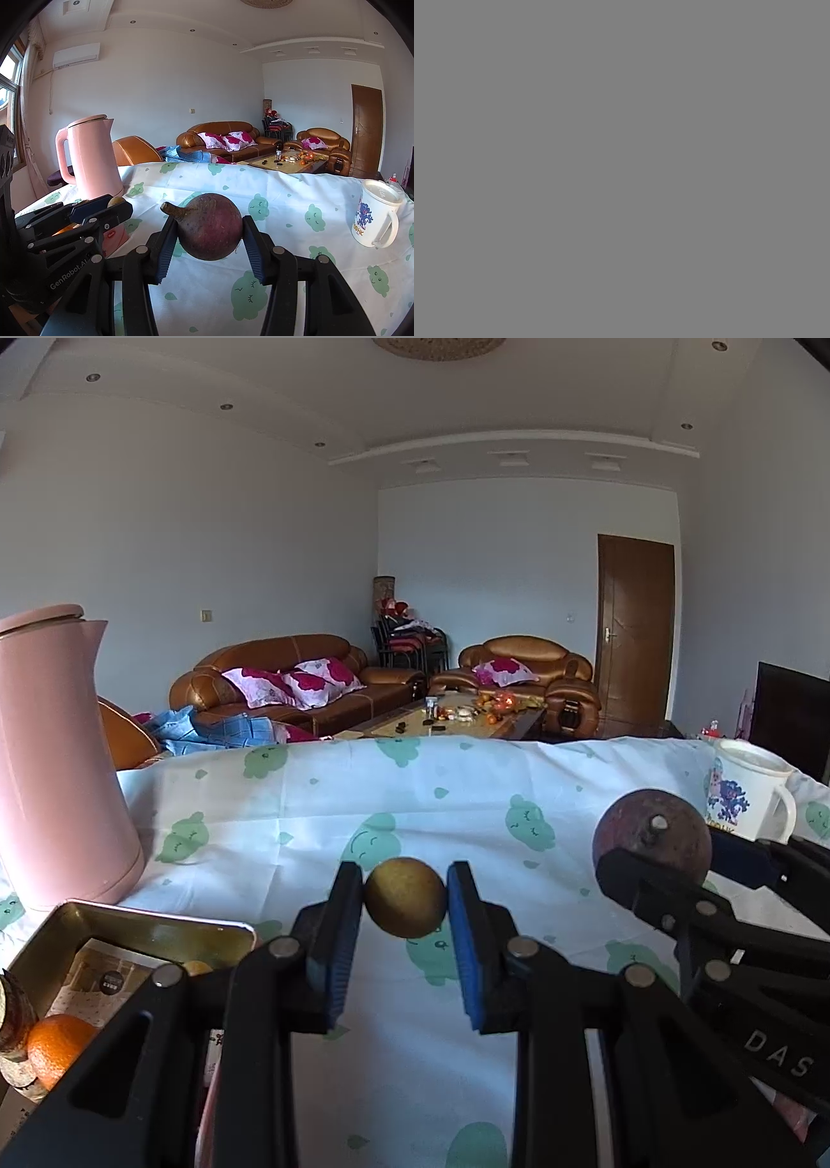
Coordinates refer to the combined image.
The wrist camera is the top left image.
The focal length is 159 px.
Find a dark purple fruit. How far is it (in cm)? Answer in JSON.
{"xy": [210, 227], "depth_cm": 9.3}
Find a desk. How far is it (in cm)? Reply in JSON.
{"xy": [285, 201], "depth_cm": 30.0}
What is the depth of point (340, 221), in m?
0.232
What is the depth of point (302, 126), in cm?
350.4
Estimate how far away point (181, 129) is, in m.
2.790
